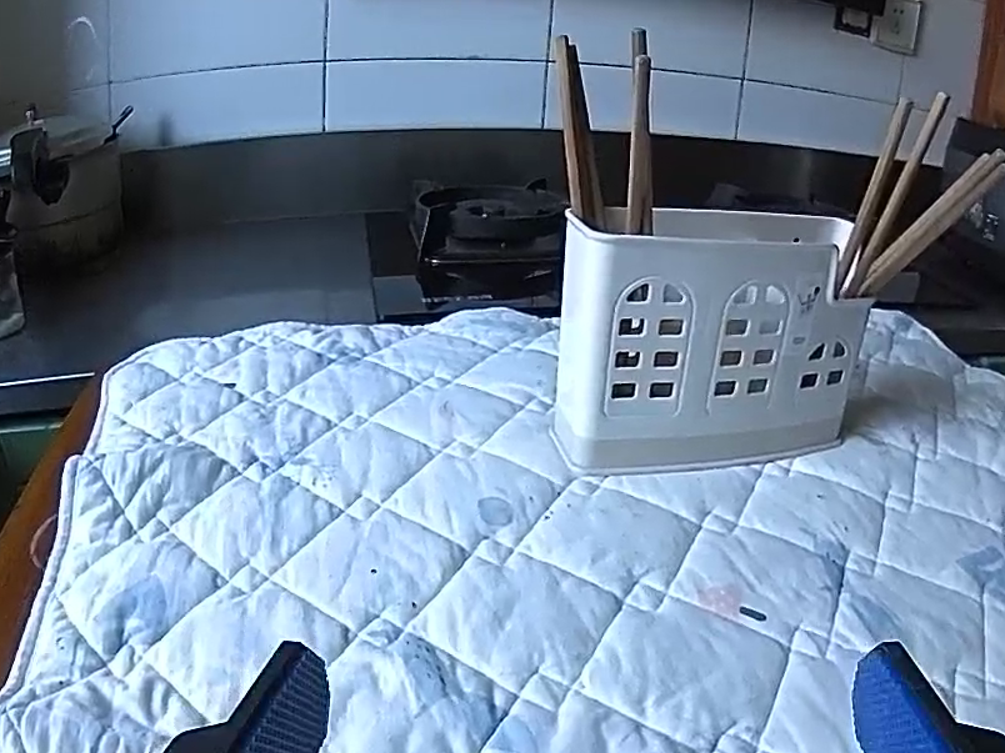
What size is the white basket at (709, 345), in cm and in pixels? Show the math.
Physical size ≈ 15.7 cm
Edges: (710, 466), (717, 211)
Size in the image = √((717 − 710)² + (466 − 211)²) = 255 px
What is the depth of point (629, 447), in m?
0.451
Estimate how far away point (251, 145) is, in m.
0.961
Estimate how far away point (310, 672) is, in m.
0.107
